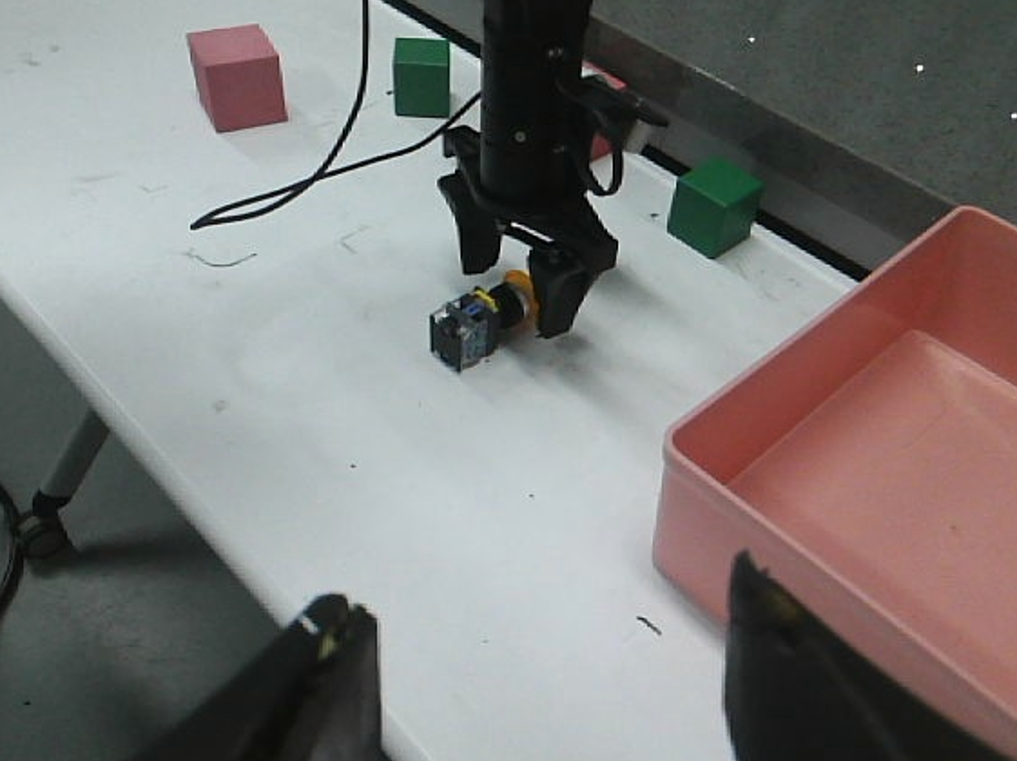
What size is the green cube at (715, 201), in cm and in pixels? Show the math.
Real span ~ 6.5 cm
Edge pixels: (693, 247), (733, 167)
Span in pixels = sqrt((733 - 693)**2 + (247 - 167)**2) = 89 px
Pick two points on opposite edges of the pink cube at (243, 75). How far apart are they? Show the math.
Real span ~ 7.0 cm
Edge pixels: (195, 84), (279, 69)
Span in pixels = sqrt((279 - 195)**2 + (84 - 69)**2) = 85 px
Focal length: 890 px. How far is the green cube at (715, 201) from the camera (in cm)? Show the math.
Distance = focal length * real span / span in pixels = 890 * 6.5 / 89 = 65.0 cm
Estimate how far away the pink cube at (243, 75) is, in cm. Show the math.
Distance = focal length * real span / span in pixels = 890 * 7.0 / 85 = 73.3 cm
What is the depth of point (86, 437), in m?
1.233
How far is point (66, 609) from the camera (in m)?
1.236
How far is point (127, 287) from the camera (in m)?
0.611
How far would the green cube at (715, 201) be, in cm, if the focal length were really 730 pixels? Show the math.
Distance = focal length * real span / span in pixels = 730 * 6.5 / 89 = 53.3 cm
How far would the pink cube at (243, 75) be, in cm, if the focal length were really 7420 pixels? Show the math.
Distance = focal length * real span / span in pixels = 7420 * 7.0 / 85 = 611.1 cm
